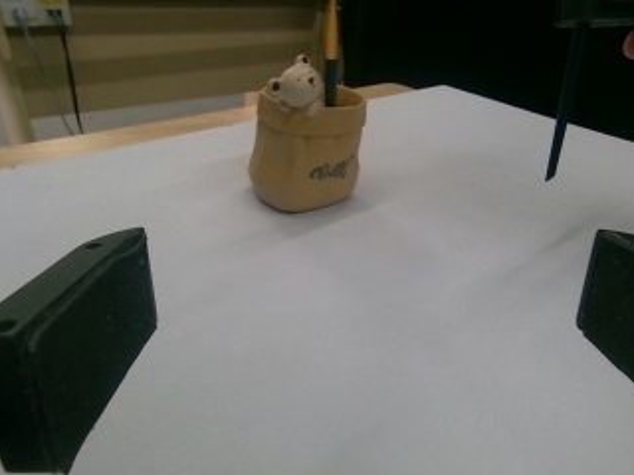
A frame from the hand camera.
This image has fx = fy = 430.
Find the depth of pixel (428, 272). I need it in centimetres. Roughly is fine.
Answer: 27cm.
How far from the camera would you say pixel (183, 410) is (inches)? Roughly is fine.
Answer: 7in.
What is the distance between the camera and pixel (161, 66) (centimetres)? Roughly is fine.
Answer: 155cm.
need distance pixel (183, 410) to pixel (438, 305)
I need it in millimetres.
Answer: 146mm.
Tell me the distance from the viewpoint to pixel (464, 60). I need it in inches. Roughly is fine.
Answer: 50in.
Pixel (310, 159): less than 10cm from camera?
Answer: No.
